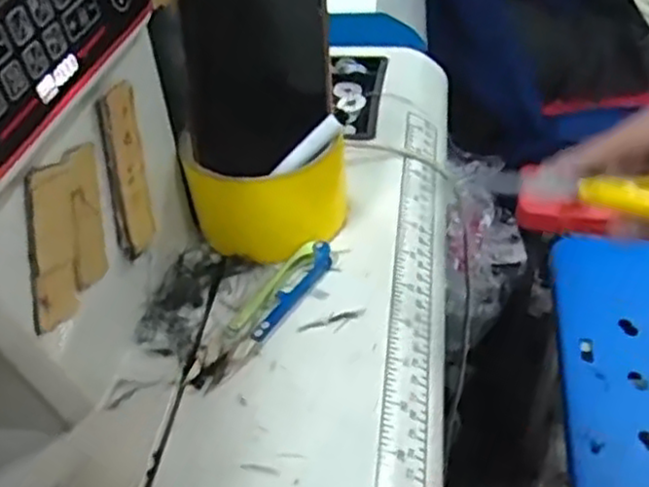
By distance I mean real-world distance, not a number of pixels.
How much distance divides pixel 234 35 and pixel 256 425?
0.36 metres

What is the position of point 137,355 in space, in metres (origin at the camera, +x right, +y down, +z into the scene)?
(-0.090, 0.054, 0.360)

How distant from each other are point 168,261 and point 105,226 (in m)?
0.07

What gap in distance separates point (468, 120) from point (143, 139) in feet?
1.99

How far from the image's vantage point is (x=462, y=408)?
107.1cm

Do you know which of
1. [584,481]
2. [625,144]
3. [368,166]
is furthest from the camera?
[584,481]

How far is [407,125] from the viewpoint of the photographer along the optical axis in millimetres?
498

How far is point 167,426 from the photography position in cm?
33.2

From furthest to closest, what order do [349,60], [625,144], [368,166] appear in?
[349,60] > [368,166] > [625,144]

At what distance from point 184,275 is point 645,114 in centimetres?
24.5

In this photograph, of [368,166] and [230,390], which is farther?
[368,166]

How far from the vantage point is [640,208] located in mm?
309

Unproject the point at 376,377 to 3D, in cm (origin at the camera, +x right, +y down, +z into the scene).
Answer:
(2.4, 6.2, 34.1)

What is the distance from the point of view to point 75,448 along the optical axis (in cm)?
32.2

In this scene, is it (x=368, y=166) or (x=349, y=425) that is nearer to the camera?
(x=349, y=425)

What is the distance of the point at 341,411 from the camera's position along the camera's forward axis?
32.8cm

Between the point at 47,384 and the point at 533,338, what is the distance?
45.00 inches

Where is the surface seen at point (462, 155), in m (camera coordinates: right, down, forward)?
(0.170, -0.108, 0.896)

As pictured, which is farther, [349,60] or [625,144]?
[349,60]

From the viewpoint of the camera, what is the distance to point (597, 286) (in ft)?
2.44

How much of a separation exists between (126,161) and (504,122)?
0.66m

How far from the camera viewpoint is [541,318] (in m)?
1.31

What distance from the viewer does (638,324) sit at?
0.72 metres
